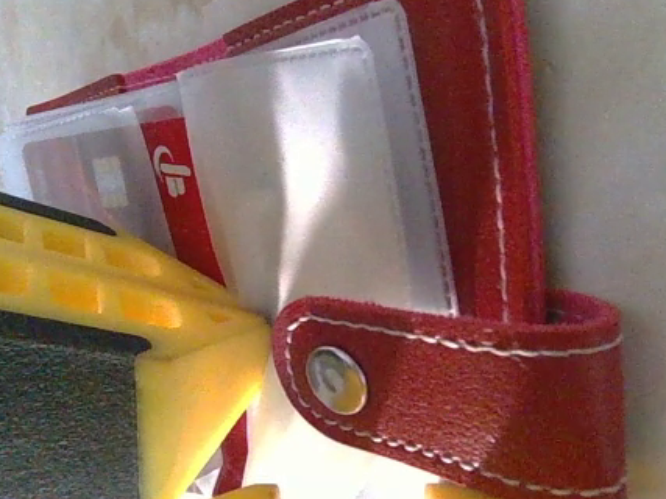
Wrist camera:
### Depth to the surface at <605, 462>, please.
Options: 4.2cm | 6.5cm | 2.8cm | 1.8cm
6.5cm

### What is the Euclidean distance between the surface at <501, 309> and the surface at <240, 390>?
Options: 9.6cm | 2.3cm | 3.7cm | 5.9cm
5.9cm

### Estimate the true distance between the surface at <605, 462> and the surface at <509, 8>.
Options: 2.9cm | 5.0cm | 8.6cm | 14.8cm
5.0cm

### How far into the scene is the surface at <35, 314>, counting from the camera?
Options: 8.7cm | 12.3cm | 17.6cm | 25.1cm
8.7cm

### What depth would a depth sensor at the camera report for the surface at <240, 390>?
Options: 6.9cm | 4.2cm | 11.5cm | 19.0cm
11.5cm

